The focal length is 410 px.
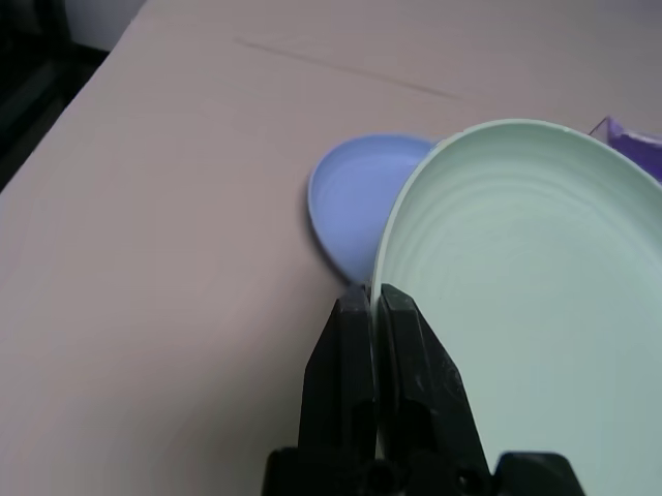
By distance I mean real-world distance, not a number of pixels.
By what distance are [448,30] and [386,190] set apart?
15.59 inches

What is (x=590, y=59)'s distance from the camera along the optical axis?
0.673 metres

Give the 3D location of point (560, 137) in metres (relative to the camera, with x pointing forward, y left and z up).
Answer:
(0.170, -0.096, 0.046)

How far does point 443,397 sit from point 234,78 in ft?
1.349

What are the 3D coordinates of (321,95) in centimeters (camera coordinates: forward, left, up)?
(43.1, 1.0, 16.2)

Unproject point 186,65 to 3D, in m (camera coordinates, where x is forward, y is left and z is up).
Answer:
(0.407, 0.145, 0.184)

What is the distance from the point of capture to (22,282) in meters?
0.243

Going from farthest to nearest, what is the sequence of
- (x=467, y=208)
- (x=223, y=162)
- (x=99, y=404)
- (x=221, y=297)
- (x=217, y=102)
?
(x=217, y=102)
(x=223, y=162)
(x=221, y=297)
(x=99, y=404)
(x=467, y=208)

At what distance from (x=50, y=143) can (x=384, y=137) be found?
0.896ft

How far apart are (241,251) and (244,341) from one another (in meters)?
0.069

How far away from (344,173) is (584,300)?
220 millimetres

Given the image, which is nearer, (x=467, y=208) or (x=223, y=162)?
(x=467, y=208)

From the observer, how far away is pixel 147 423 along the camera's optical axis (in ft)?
0.703

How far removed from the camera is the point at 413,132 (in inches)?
16.89

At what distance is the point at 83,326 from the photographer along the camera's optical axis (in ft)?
0.775

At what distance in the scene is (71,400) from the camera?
21.2 centimetres

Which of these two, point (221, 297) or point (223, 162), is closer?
point (221, 297)

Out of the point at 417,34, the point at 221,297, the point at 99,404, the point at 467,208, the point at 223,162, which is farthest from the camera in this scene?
the point at 417,34

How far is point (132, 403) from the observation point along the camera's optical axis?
0.218 m

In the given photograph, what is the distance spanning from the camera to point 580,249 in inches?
7.10

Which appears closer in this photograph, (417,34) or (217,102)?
(217,102)

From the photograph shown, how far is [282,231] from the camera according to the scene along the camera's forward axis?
31.1cm

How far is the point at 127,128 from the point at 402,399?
34.4 cm
